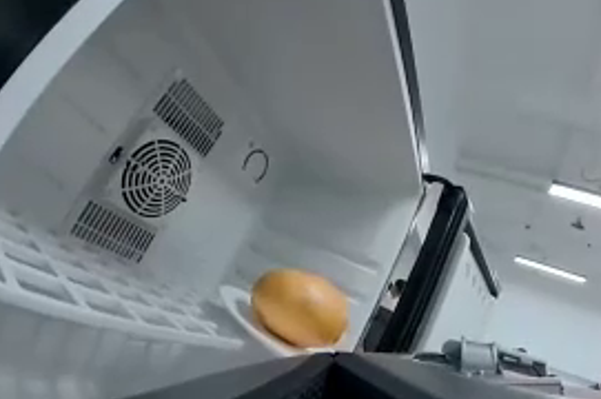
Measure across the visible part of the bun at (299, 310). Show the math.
Real size ~ 10.2 cm
Edges: (247, 310), (349, 310)
Size in the image = 349 - 247 = 102 px
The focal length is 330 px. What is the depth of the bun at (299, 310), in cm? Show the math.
Distance = focal length * real size / size in the image = 330 * 10.2 / 102 = 33.0 cm
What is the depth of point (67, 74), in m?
0.21
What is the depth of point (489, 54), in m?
2.98
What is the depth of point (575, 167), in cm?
350.9
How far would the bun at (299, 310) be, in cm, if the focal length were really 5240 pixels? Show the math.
Distance = focal length * real size / size in the image = 5240 * 10.2 / 102 = 524.0 cm
